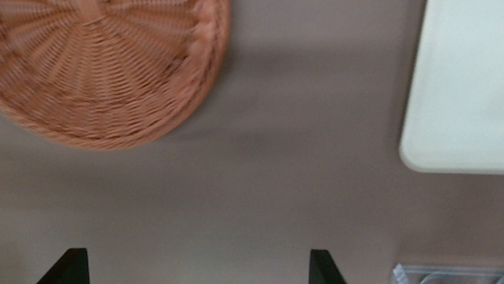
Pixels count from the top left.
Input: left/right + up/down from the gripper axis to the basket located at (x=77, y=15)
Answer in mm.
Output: 147 mm left / 135 mm up
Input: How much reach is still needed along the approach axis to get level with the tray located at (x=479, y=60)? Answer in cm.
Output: 24.6 cm
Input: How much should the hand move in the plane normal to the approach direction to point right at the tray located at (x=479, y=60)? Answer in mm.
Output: 276 mm right / 89 mm up
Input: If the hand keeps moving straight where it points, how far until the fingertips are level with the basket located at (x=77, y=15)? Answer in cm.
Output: 25.7 cm
